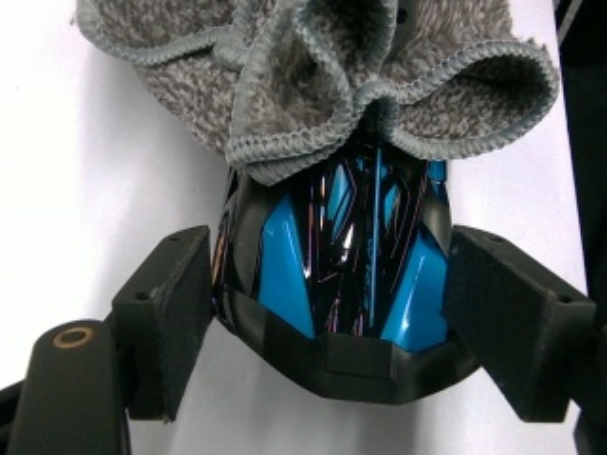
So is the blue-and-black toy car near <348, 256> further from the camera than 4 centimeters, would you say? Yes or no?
yes
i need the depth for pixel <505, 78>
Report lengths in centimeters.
Estimated at 10.3 centimeters.
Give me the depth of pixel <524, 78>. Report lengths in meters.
The depth is 0.099 meters.
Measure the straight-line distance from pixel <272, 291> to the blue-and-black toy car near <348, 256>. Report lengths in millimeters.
roughly 18 millimeters
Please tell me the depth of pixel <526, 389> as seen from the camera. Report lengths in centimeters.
Looks like 6.9 centimeters.
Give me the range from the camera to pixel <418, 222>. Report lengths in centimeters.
Around 9.4 centimeters.
